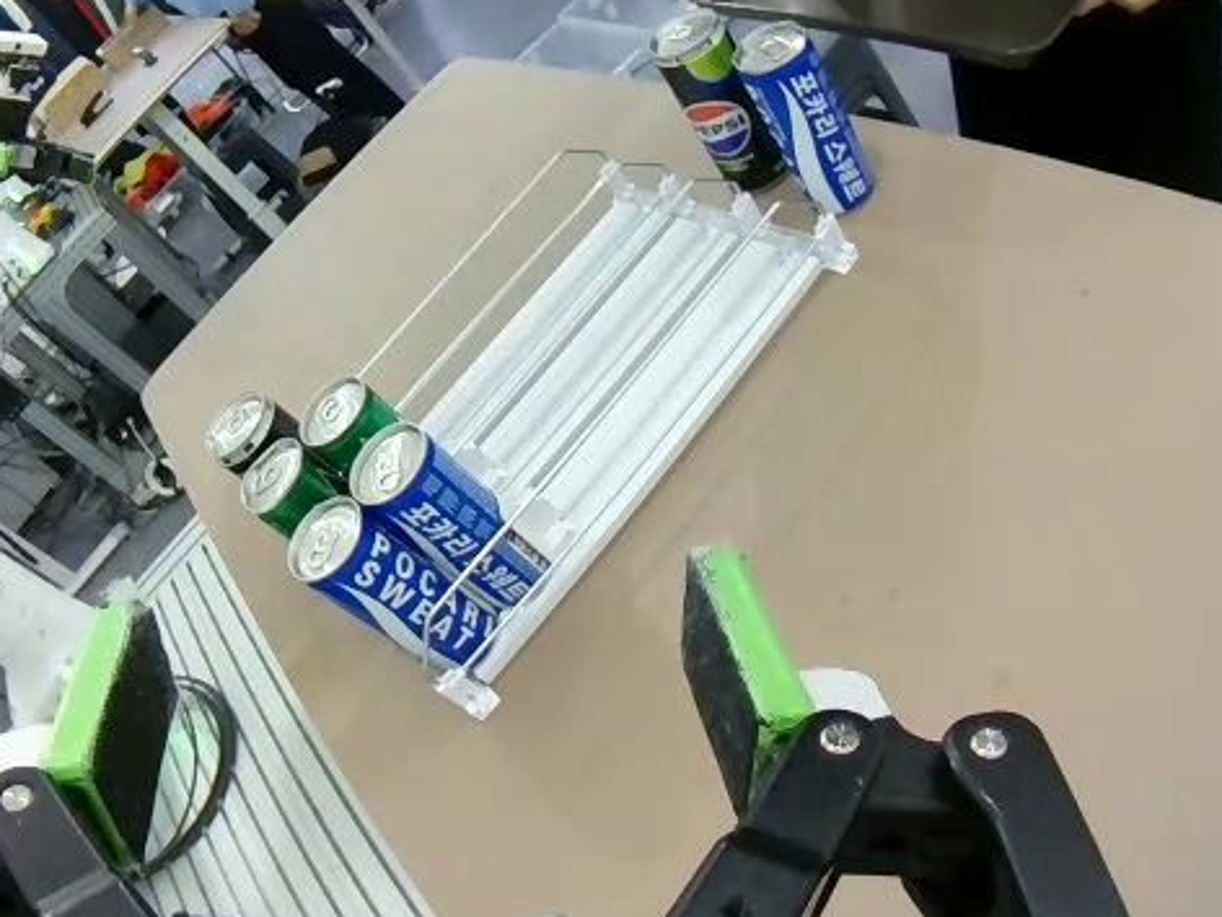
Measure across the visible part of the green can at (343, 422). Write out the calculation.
Real span: about 5.3 cm
Edges: (313, 456), (373, 391)
Apparent span = sqrt((373 - 313)^2 + (456 - 391)^2) = 88 px
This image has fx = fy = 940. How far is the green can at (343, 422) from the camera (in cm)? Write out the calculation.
Distance from the camera = focal length * real span / apparent span = 940 * 5.3 / 88 = 56.6 cm
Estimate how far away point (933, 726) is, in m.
0.383
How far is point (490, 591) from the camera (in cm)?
54.2
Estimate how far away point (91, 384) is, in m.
2.988
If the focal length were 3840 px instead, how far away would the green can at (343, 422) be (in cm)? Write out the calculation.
Distance from the camera = focal length * real span / apparent span = 3840 * 5.3 / 88 = 231.3 cm
